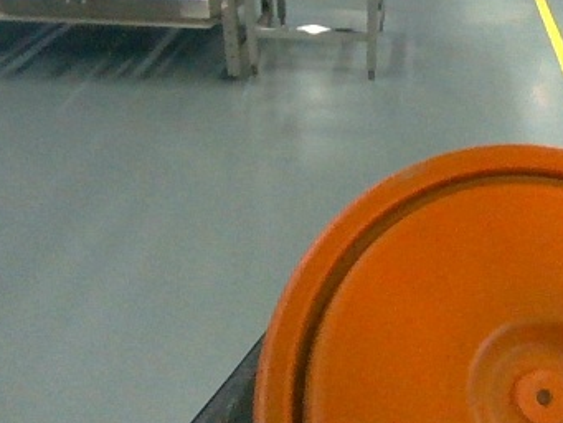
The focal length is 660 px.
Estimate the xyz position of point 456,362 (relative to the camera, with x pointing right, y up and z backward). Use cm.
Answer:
(1.9, -1.6, -7.1)

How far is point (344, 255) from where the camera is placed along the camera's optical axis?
7.1 centimetres

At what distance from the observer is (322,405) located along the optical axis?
0.07m

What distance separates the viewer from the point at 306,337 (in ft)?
0.24

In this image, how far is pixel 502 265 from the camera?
68 mm

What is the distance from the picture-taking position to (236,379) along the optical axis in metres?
0.08

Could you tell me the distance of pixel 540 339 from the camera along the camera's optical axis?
6.9cm

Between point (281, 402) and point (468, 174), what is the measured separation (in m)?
0.03

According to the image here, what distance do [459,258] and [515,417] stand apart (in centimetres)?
1.8

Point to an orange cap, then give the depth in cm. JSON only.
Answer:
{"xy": [539, 367], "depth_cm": 6.9}

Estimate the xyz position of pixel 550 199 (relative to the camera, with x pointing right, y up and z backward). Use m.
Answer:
(0.028, 0.001, -0.066)

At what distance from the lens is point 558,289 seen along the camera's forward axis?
0.07 meters

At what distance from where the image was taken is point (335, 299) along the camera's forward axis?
0.233 feet
